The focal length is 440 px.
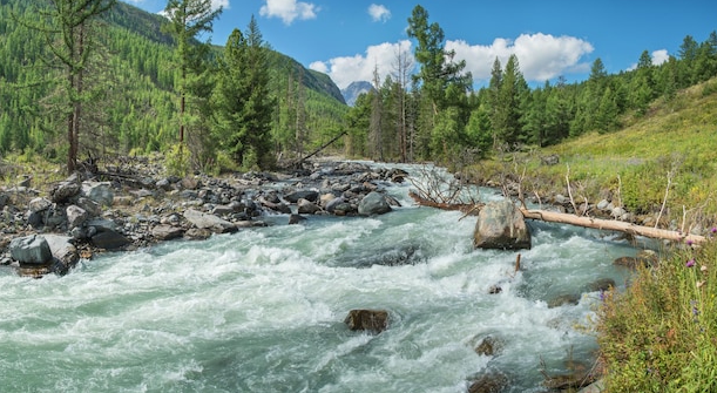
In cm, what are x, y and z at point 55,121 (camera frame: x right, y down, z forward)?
(-1390, -345, 2007)

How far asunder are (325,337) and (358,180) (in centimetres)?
2378

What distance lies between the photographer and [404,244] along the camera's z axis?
13717 millimetres

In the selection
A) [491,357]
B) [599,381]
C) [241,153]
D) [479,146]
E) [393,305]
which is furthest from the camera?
[479,146]

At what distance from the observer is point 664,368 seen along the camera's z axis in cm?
387

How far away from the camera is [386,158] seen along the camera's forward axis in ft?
226

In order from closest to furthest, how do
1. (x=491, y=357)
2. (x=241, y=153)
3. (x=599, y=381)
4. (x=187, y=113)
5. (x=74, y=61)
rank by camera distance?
(x=599, y=381) → (x=491, y=357) → (x=74, y=61) → (x=187, y=113) → (x=241, y=153)

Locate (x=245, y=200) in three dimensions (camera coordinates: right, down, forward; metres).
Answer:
(-5.19, 0.16, 20.20)

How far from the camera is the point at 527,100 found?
242ft

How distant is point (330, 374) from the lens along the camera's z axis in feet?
22.0

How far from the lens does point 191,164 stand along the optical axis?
1177 inches

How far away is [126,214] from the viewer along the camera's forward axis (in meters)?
16.0

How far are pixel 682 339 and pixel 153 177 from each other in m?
24.9

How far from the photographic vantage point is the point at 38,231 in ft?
43.5

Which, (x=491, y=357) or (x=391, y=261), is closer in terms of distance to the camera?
(x=491, y=357)

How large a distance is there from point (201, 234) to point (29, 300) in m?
6.22

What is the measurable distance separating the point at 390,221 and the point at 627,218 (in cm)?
873

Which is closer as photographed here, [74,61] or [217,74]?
[74,61]

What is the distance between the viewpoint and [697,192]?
51.3 ft

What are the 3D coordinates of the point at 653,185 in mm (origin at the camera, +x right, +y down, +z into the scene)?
(11843, -426, 17751)

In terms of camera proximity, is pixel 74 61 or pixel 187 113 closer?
pixel 74 61

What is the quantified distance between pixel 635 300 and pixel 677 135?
39621mm

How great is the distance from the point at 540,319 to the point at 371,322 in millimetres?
3183
